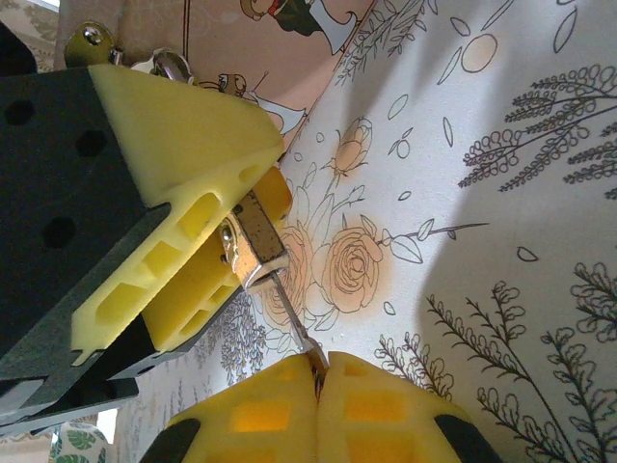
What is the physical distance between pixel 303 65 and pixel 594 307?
114mm

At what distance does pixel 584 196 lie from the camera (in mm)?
64

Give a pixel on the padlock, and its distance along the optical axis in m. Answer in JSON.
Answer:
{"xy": [258, 236], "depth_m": 0.095}

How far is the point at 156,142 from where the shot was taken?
0.069 m

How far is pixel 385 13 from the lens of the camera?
0.394 ft

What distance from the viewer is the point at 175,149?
70 mm

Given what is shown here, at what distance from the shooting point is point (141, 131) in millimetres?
69

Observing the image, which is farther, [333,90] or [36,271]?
[333,90]

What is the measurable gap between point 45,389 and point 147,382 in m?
0.273

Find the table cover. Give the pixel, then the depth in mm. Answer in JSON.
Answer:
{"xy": [501, 242], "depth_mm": 76}

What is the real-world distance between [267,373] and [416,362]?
0.035m

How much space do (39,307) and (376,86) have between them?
0.342ft

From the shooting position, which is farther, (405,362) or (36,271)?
(405,362)

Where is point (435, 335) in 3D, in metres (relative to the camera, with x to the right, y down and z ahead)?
(0.028, 0.024, 0.086)

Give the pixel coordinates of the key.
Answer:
[295,321]

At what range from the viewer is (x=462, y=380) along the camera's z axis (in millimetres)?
78

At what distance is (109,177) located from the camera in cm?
6.6

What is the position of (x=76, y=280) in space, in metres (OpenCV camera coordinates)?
(-0.038, 0.008, 0.061)

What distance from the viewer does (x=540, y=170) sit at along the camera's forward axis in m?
0.072

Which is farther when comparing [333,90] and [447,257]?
[333,90]
